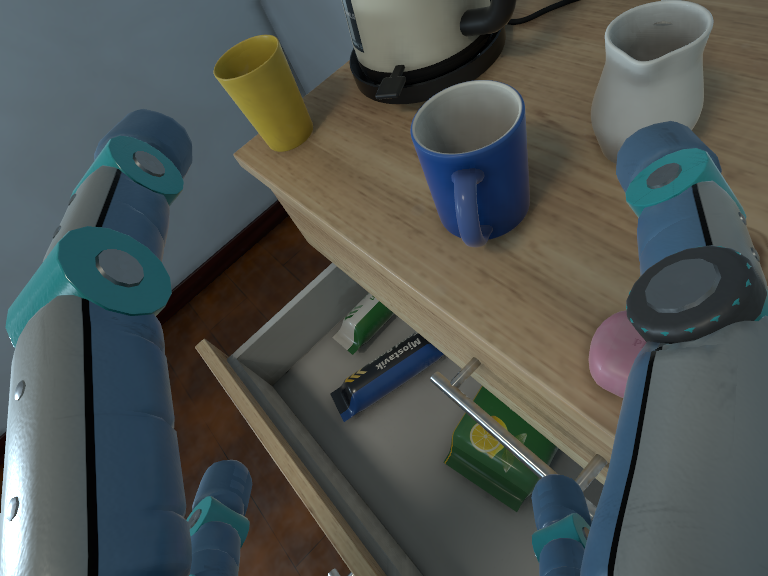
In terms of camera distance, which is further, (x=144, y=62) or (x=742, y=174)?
(x=144, y=62)

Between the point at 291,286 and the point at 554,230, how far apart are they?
4.053ft

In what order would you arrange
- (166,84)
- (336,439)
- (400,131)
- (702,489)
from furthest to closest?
(166,84) > (336,439) > (400,131) > (702,489)

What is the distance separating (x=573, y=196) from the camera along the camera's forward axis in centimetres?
38.0

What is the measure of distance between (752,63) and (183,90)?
1285 mm

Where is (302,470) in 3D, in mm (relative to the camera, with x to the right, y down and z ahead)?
(-91, 203, 523)

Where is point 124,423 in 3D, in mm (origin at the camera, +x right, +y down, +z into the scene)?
(-27, 14, 49)

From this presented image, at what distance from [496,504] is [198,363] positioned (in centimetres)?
115.2

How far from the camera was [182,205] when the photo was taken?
145.1 centimetres

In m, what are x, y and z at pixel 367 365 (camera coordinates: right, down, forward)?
(-0.023, 0.110, 0.665)

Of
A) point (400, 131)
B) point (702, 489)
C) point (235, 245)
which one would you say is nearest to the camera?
point (702, 489)

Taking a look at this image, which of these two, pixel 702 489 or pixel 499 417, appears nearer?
pixel 702 489

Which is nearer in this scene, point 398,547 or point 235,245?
point 398,547

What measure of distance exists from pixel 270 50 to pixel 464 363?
390 millimetres

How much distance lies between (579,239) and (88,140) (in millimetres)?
1283

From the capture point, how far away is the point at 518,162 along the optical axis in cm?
32.9

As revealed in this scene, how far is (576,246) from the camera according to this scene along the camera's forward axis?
0.354 m

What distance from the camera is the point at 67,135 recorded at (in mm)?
1167

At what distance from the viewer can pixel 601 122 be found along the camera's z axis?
1.162 feet

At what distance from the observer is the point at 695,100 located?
0.325 meters

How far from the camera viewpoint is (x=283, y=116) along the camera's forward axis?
0.500 meters

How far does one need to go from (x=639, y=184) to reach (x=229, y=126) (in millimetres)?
1506

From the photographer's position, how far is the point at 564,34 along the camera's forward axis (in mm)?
499
